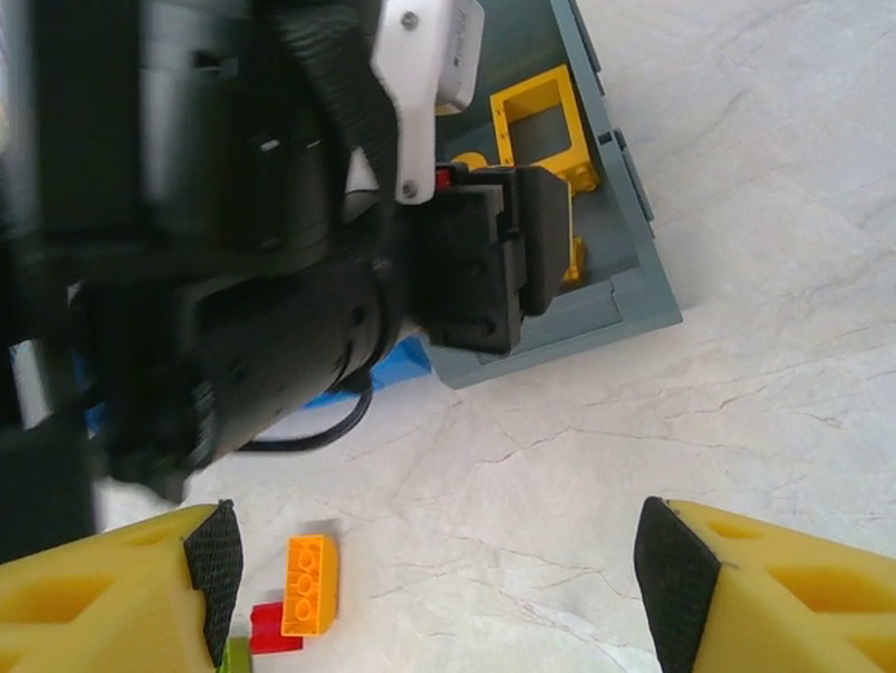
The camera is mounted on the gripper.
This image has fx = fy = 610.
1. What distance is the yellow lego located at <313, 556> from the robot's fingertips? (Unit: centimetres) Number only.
36.7
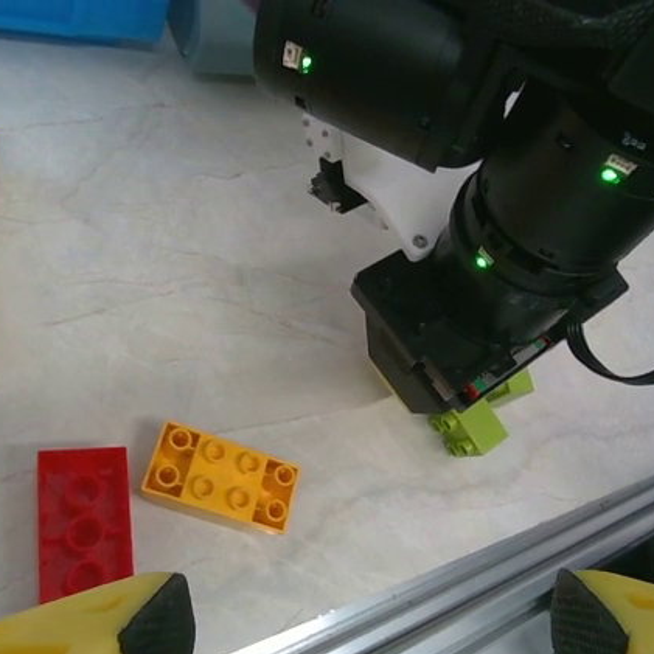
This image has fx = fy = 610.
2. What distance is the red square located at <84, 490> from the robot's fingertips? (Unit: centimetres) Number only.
17.4
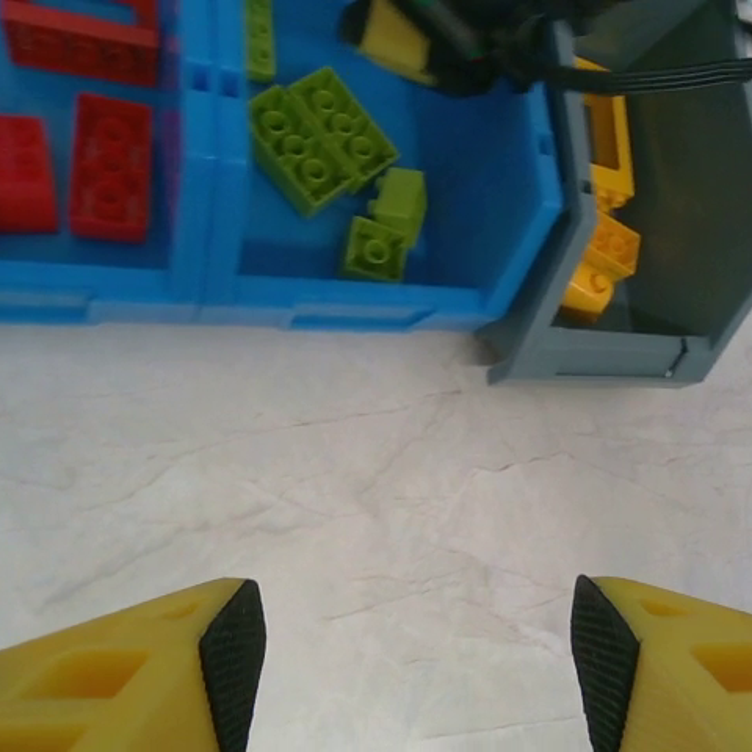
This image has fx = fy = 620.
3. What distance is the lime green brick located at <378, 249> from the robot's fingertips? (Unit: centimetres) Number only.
26.8
